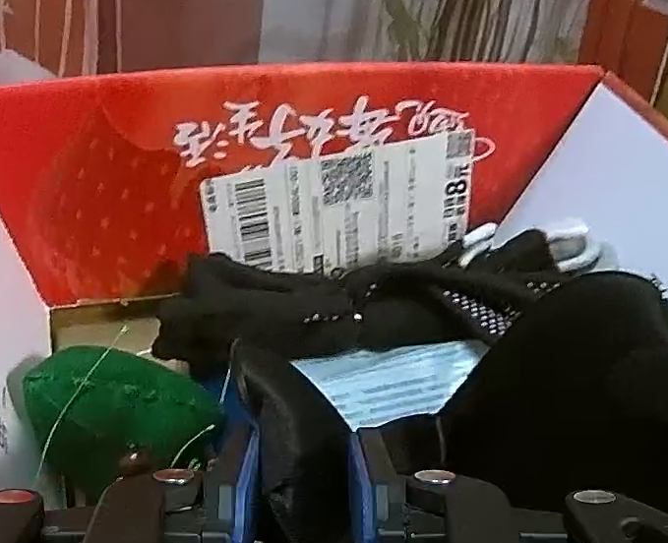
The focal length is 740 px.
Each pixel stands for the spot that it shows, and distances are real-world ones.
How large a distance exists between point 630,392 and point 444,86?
0.583 feet

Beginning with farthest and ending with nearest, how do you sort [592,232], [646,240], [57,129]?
[592,232], [646,240], [57,129]

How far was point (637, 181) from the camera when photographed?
0.317m

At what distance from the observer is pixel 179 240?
0.323 m

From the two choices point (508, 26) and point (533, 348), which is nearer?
point (533, 348)

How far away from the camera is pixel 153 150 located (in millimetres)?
292

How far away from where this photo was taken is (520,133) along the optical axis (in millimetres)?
350

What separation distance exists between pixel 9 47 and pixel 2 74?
0.023 meters

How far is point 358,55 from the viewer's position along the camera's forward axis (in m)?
0.585

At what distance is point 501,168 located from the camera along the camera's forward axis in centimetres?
35.9

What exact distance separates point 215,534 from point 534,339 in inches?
5.23

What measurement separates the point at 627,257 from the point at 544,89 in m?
0.090

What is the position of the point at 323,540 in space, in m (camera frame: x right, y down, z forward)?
(-0.002, 0.054, 0.140)

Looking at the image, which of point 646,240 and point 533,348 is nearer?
point 533,348

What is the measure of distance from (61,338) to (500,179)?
225 millimetres

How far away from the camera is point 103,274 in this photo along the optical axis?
322 mm

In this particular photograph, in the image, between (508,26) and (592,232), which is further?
(508,26)

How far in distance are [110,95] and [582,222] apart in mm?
219

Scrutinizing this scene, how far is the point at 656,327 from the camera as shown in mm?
189

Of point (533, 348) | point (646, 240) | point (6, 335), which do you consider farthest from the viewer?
point (646, 240)

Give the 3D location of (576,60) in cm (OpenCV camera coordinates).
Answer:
(21.9, -18.9, 61.9)

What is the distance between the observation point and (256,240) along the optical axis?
1.104ft

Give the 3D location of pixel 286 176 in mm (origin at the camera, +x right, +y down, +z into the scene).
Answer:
(-21, -42, 321)
